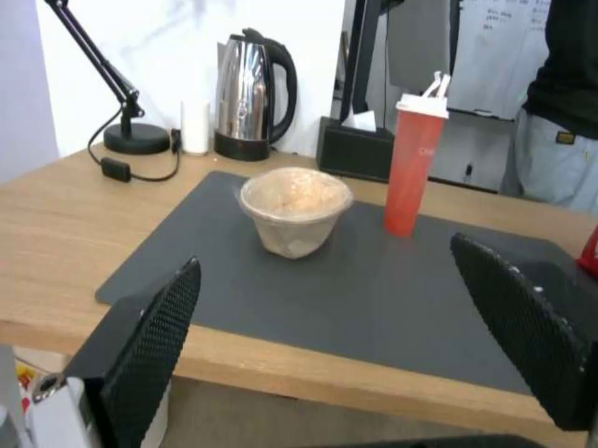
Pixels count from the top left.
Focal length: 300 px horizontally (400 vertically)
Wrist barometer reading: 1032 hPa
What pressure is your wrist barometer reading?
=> 1032 hPa
Work out how far the red lidded drink cup at x=412, y=168 is from the spot at pixel x=219, y=226. No need to be exact. Don't use digits.
=> three hundred thirty-four millimetres
Need the farther of the spot at pixel x=507, y=76 and the spot at pixel x=134, y=89 from the camera.
=> the spot at pixel x=507, y=76
camera to the spot at pixel x=119, y=46 distance pls
No need to be exact. Don't use digits.
=> eight hundred fifty-two millimetres
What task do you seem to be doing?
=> Reaching for items on a table
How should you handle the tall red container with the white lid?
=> Grip it gently around the middle and keep it upright so it doesn't tip or spill.
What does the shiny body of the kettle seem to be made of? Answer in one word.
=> Metal
